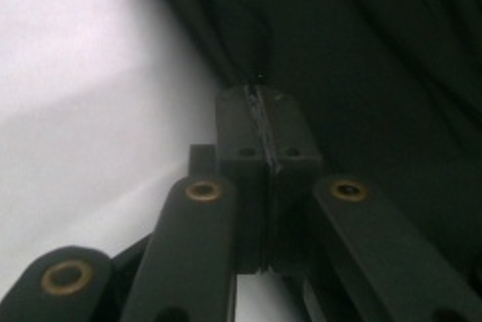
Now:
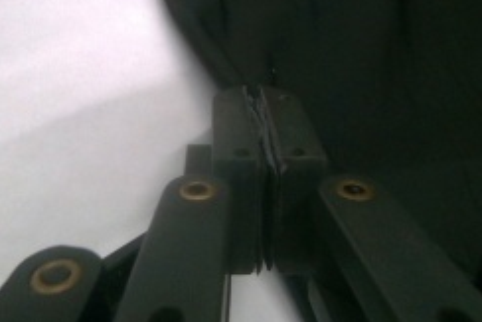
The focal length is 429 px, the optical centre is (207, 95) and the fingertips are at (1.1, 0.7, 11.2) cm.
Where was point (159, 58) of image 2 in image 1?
[146, 49]
